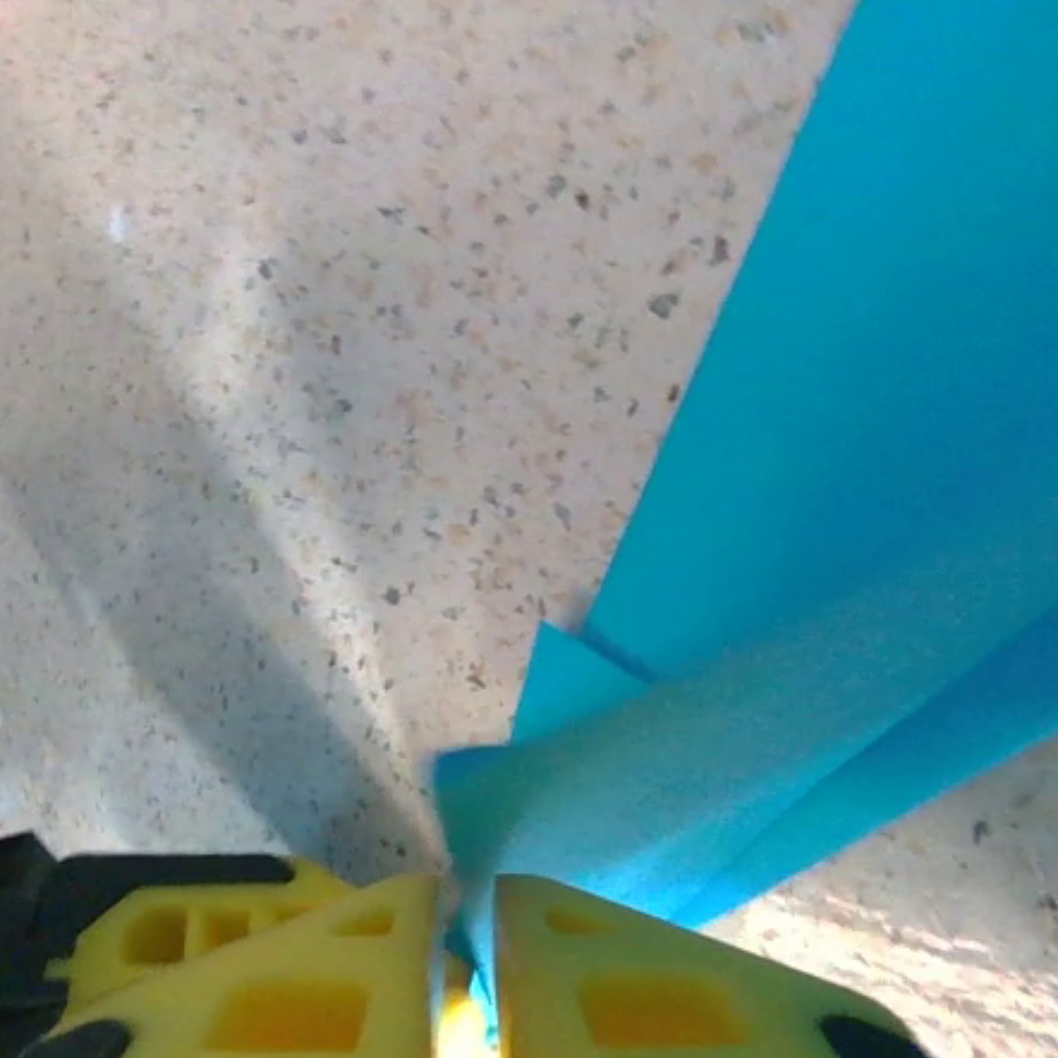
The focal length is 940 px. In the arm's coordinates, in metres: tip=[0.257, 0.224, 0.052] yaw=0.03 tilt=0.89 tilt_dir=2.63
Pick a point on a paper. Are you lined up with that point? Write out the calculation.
Paper: pixel (929, 350)
Where the gripper would land if lowered straight down: (693, 830)
Gap right in the image ≈ 0.029 m
Gap up in the image ≈ 0.056 m
Image right, in the arm's axes = (cos(yaw), sin(yaw)) = (cos(0.03), sin(0.03)) = (1.000, 0.030)
Image up, in the arm's axes = (-sin(yaw), cos(yaw)) = (-0.030, 1.000)
Move = gap right × image right + gap up × image up = 0.029 × (1.000, 0.030) + 0.056 × (-0.030, 1.000) = (0.027, 0.057) m
New position = tip + move = (0.257, 0.224) + (0.027, 0.057) = (0.284, 0.281) m
Distance to move = √(0.027² + 0.057²) = 0.063 m
Lined up (within 0.02 m)? 0.063 ≥ 0.02, so no
